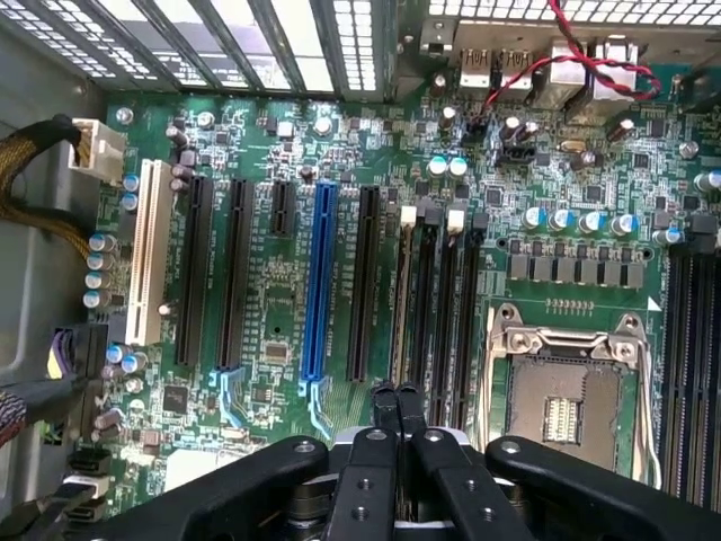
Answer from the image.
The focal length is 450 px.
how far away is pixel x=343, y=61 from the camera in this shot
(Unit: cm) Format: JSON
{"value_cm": 17.6}

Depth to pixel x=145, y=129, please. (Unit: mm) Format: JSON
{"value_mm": 219}

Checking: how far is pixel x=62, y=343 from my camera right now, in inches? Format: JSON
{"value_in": 7.4}

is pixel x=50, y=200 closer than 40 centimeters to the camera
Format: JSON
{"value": true}

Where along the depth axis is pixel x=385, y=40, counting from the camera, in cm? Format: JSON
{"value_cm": 16.1}

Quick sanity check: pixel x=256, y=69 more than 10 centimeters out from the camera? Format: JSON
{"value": true}

